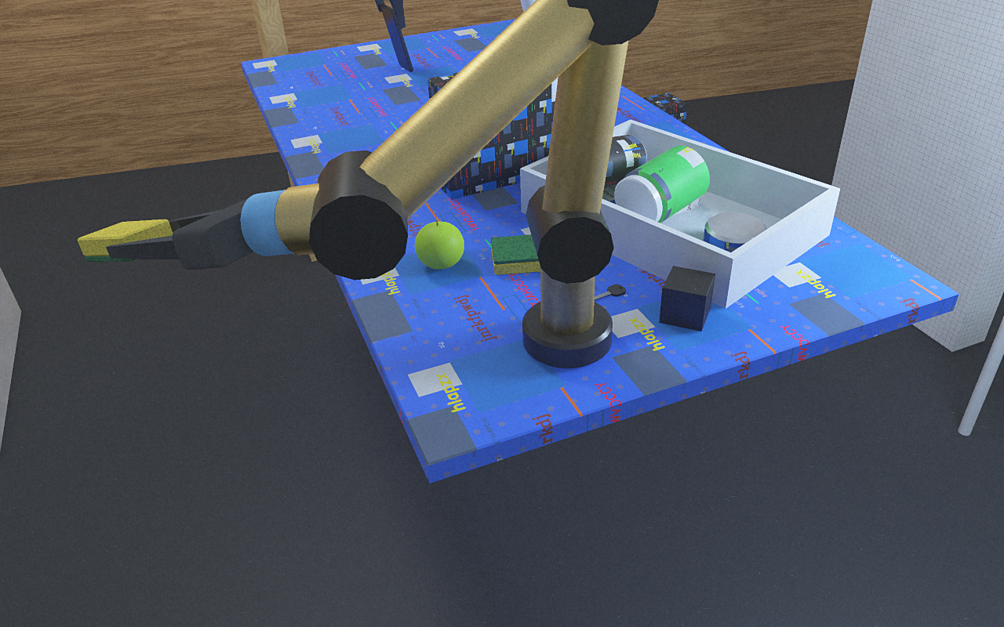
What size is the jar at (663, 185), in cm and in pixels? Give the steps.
True span ≈ 13.3 cm
Edges: (627, 209), (703, 159)
Span in pixels = √((703 − 627)² + (209 − 159)²) = 91 px
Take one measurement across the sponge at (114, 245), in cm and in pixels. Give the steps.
True span ≈ 9.8 cm
Edges: (85, 256), (169, 225)
Span in pixels = √((169 − 85)² + (256 − 225)²) = 90 px
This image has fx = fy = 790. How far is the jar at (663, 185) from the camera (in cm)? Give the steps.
Depth = focal length × true span / span in pixels = 790 × 13.3 / 91 = 115.5 cm
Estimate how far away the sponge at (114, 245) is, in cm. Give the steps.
Depth = focal length × true span / span in pixels = 790 × 9.8 / 90 = 86.0 cm
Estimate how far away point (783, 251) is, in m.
1.075
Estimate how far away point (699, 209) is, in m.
1.233
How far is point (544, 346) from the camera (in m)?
0.924
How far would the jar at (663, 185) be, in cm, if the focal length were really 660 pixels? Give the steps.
Depth = focal length × true span / span in pixels = 660 × 13.3 / 91 = 96.5 cm
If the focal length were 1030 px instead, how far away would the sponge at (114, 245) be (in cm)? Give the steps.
Depth = focal length × true span / span in pixels = 1030 × 9.8 / 90 = 112.2 cm
